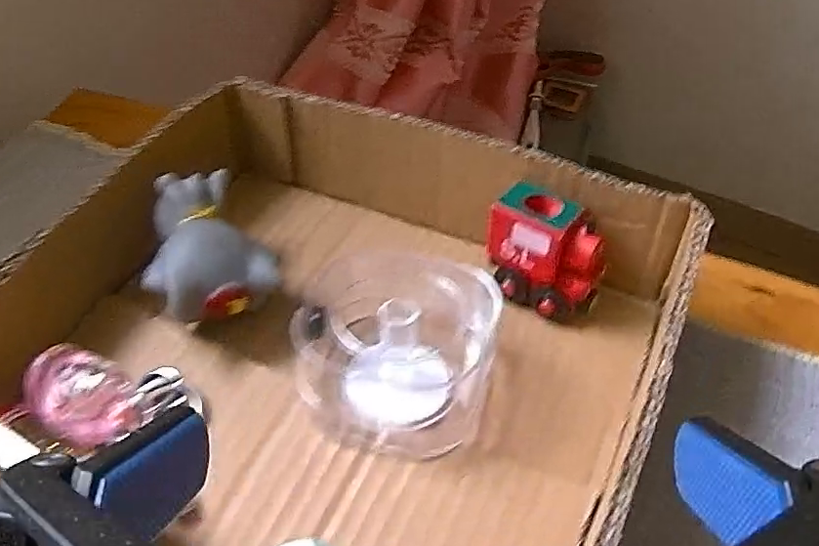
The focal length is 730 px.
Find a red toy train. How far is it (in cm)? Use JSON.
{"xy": [543, 243], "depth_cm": 30.9}
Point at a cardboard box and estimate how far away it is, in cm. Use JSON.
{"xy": [510, 525], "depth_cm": 25.5}
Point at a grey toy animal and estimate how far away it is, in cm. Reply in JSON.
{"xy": [206, 270], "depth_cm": 29.0}
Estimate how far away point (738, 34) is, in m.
1.005
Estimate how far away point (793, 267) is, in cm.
116.0
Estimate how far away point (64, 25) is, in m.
0.521
